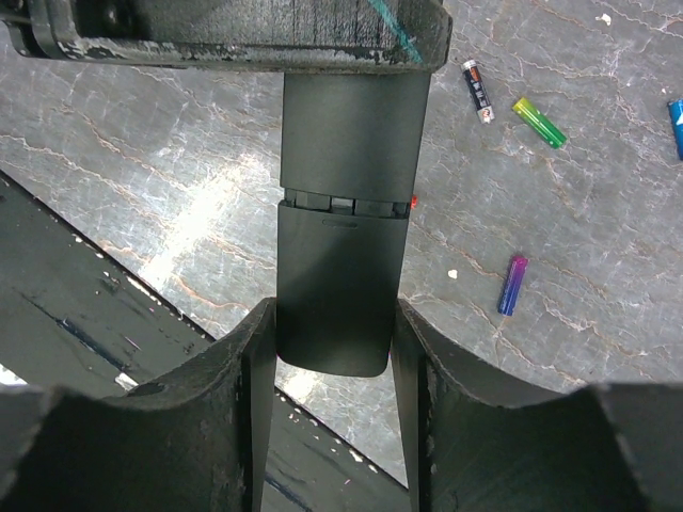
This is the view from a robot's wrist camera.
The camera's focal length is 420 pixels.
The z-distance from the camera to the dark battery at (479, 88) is 28.0 cm.
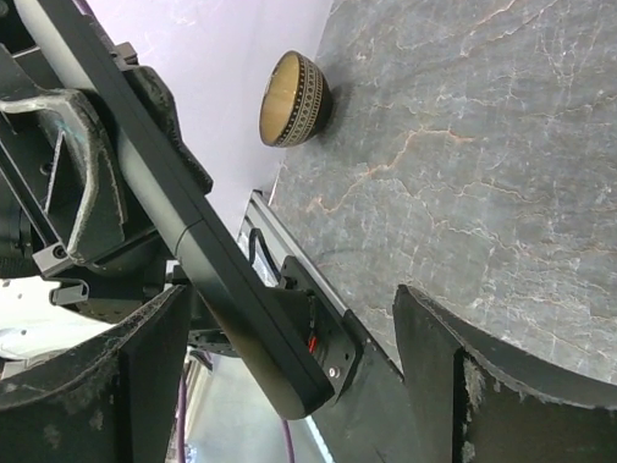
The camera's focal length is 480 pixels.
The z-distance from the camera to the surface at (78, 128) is 12.3 cm.
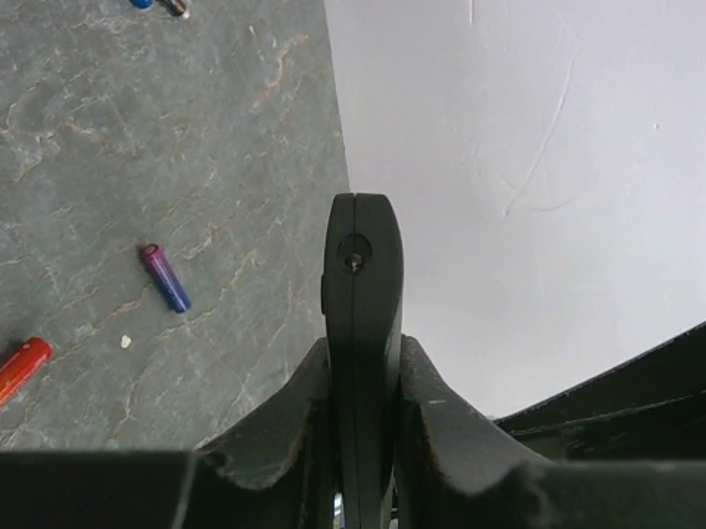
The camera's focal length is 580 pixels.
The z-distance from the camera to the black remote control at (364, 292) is 9.9 cm.
